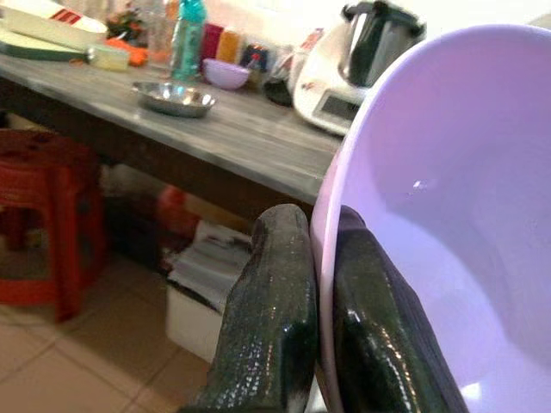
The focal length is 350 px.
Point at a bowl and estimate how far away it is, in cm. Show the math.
Position in the image: (228, 77)
Edge pixels: (204, 70), (246, 80)
Span in pixels = sqrt((246 - 204)**2 + (80 - 70)**2) = 43 px
True span ~ 12.1 cm
Depth = focal length * true span / span in pixels = 350 * 12.1 / 43 = 98.5 cm
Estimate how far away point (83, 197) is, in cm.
95.8
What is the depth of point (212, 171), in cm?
50.9
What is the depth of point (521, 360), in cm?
13.2
